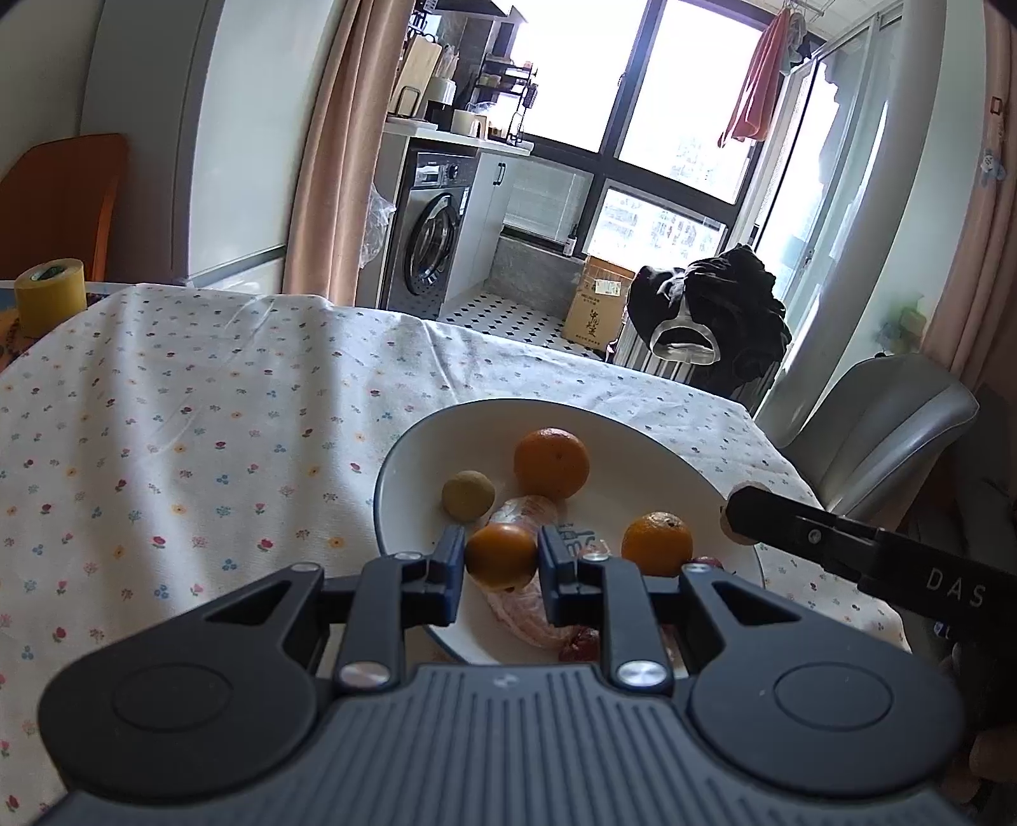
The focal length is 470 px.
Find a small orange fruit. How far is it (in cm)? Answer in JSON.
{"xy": [552, 460], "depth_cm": 25.9}
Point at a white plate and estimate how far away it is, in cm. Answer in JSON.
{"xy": [637, 477], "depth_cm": 29.2}
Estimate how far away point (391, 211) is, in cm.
131.1
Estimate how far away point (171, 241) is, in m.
0.698
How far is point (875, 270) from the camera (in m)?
0.882
